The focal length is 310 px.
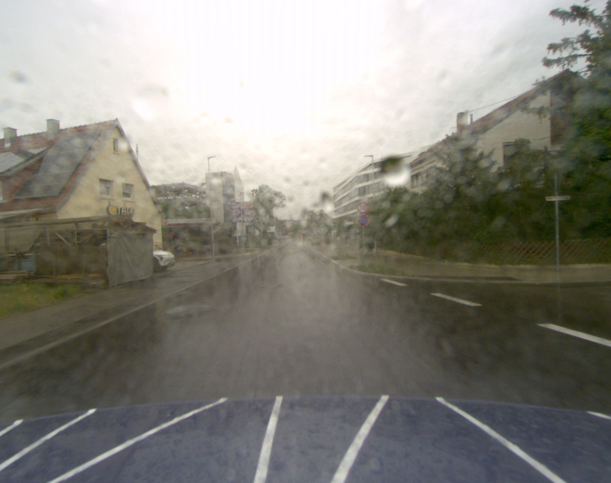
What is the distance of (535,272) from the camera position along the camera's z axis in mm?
11340

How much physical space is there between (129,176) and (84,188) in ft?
12.1

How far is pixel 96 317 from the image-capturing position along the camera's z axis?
7.05 m

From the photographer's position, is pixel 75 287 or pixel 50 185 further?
pixel 50 185

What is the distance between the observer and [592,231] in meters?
11.2

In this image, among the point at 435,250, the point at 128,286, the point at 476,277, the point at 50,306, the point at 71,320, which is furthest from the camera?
the point at 435,250

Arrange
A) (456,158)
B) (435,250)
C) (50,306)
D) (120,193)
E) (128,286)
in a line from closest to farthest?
(50,306) → (128,286) → (456,158) → (435,250) → (120,193)

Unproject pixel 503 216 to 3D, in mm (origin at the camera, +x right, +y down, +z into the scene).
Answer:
(6911, -870, 11686)

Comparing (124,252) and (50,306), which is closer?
(50,306)

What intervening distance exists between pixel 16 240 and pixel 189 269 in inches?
315

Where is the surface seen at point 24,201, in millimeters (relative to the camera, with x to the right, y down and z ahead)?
(-15059, -2129, 15397)

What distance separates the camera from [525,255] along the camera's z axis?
1147cm

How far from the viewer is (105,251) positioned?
33.7 ft

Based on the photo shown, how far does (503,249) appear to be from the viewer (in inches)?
466

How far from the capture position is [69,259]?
1058 cm

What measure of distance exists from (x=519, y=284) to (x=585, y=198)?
3.44 m

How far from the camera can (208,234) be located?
211 feet

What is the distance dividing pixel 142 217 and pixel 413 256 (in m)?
17.7

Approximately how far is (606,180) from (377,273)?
8.64 metres

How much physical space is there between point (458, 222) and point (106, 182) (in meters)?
19.0

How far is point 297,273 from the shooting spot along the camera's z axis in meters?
15.2

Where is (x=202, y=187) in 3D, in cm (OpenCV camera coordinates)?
(-2561, -1317, 7454)

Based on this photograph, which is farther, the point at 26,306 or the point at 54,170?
the point at 54,170
